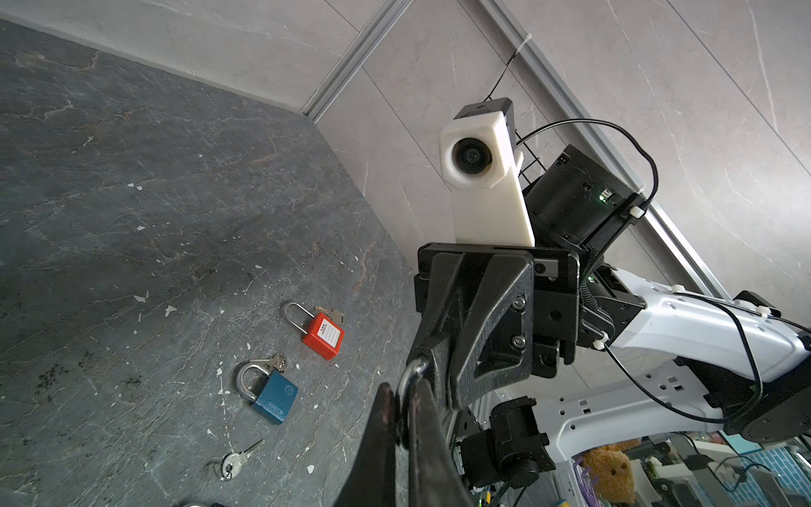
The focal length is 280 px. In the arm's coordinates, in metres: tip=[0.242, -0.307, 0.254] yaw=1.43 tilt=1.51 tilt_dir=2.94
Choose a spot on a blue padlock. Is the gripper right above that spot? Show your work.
Blue padlock: pixel (274, 400)
Where the gripper would land: (402, 404)
Gap right in the image: about 0.038 m (measured in the arm's xy plane; from this camera angle, the point appears left of the landing spot)
Gap up in the image: about 0.112 m
Image right, in the arm's axes = (cos(yaw), sin(yaw)) = (cos(1.43), sin(1.43)) = (0.140, 0.990)
Image up, in the arm's axes = (-sin(yaw), cos(yaw)) = (-0.990, 0.140)
Move = gap right * image right + gap up * image up = 0.038 * (0.140, 0.990) + 0.112 * (-0.990, 0.140) = (-0.106, 0.053) m
New position = tip + move = (0.242, -0.307) + (-0.106, 0.053) = (0.136, -0.254) m
Distance to move = sqrt((-0.106)^2 + 0.053^2) = 0.119 m
Lined up (within 0.02 m)? 0.119 >= 0.02, so no
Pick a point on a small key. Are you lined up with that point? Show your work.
Small key: pixel (235, 460)
Where the gripper would land: (402, 404)
Gap right in the image: about 0.028 m (measured in the arm's xy plane; from this camera angle, the point appears left of the landing spot)
Gap up in the image: about 0.065 m (measured in the arm's xy plane; from this camera angle, the point appears below the landing spot)
Image right, in the arm's axes = (cos(yaw), sin(yaw)) = (cos(1.43), sin(1.43)) = (0.140, 0.990)
Image up, in the arm's axes = (-sin(yaw), cos(yaw)) = (-0.990, 0.140)
Move = gap right * image right + gap up * image up = 0.028 * (0.140, 0.990) + 0.065 * (-0.990, 0.140) = (-0.060, 0.037) m
New position = tip + move = (0.242, -0.307) + (-0.060, 0.037) = (0.182, -0.270) m
Distance to move = sqrt((-0.060)^2 + 0.037^2) = 0.070 m
Lined up (within 0.02 m)? 0.070 >= 0.02, so no
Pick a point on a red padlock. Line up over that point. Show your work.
Red padlock: pixel (325, 335)
Where the gripper would land: (402, 404)
Gap right in the image: about 0.069 m (measured in the arm's xy plane; from this camera angle, the point appears left of the landing spot)
Gap up in the image: about 0.204 m
Image right, in the arm's axes = (cos(yaw), sin(yaw)) = (cos(1.43), sin(1.43)) = (0.140, 0.990)
Image up, in the arm's axes = (-sin(yaw), cos(yaw)) = (-0.990, 0.140)
Move = gap right * image right + gap up * image up = 0.069 * (0.140, 0.990) + 0.204 * (-0.990, 0.140) = (-0.192, 0.097) m
New position = tip + move = (0.242, -0.307) + (-0.192, 0.097) = (0.050, -0.210) m
Distance to move = sqrt((-0.192)^2 + 0.097^2) = 0.215 m
Lined up before the move (within 0.02 m)? 0.215 >= 0.02, so no
